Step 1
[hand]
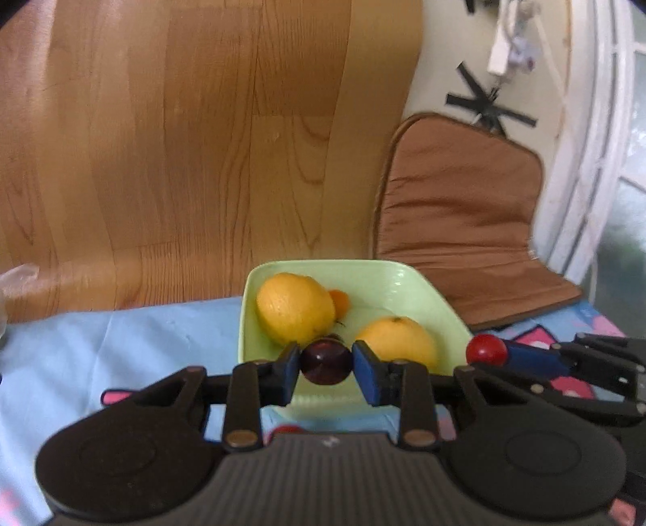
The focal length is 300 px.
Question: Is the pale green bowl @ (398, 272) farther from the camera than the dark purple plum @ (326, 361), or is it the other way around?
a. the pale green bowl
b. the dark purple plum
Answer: a

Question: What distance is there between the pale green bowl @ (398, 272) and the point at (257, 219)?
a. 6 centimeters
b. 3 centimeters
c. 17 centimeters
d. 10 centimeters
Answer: c

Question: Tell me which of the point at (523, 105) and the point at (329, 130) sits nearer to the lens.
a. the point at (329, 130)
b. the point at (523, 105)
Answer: a

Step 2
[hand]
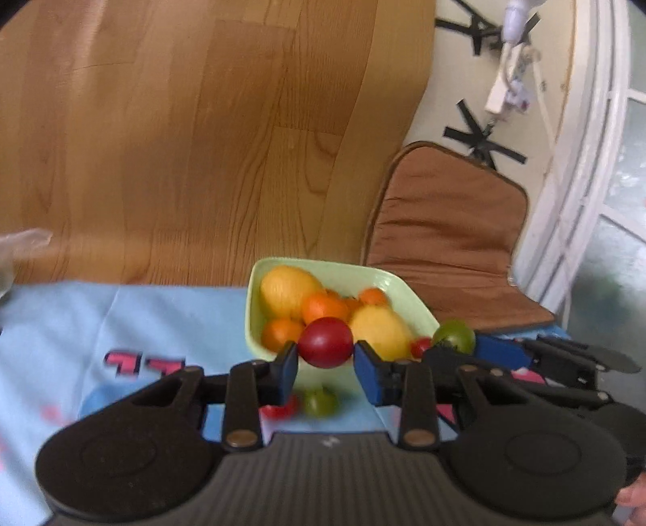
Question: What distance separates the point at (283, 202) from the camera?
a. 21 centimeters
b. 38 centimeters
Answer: b

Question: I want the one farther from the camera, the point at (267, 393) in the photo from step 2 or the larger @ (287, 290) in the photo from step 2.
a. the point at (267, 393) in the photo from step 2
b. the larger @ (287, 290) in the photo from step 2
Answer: b

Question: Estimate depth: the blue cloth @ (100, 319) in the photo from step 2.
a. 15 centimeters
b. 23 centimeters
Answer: b

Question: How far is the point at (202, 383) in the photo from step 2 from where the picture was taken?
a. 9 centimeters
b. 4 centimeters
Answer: a

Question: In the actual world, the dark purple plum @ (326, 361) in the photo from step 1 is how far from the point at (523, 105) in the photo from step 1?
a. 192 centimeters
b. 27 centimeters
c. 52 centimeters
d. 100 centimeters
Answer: c

